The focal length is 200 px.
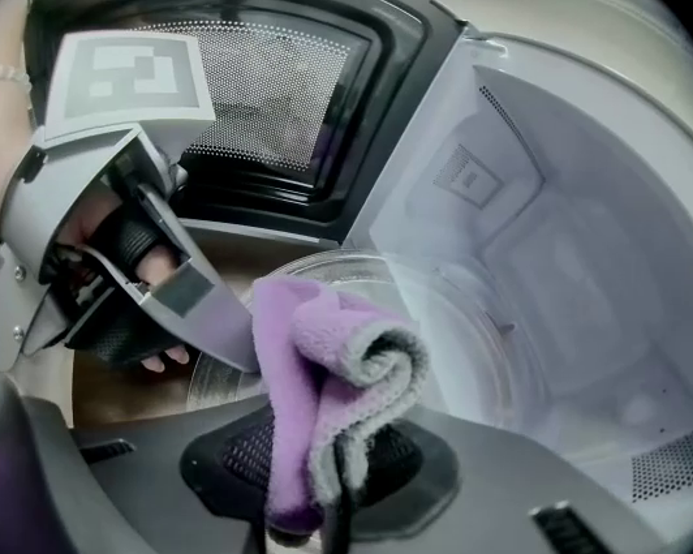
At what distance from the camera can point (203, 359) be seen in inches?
3.96

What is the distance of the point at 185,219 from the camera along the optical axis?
16.4 cm

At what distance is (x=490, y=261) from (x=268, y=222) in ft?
1.203

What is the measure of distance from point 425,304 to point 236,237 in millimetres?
204

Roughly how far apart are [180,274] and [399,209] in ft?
0.636

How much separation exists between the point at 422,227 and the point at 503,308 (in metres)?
0.189

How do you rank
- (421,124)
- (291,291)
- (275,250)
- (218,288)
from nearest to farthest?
(218,288)
(291,291)
(421,124)
(275,250)

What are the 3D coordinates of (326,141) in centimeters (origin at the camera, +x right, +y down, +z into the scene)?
(-1.5, -11.7, 15.4)

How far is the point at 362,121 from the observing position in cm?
13.6

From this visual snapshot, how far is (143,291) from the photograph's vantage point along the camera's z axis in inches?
1.99

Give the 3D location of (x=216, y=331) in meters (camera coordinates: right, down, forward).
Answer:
(-0.058, 0.024, 0.075)

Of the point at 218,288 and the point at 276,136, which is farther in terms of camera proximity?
the point at 276,136

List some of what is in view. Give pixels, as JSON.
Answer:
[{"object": "cloth", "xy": [315, 382]}]

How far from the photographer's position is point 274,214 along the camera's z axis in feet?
0.612

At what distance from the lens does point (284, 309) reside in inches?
3.84

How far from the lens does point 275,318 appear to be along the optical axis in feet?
0.308

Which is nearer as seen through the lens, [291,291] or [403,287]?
[291,291]

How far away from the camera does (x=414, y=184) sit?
18.2cm
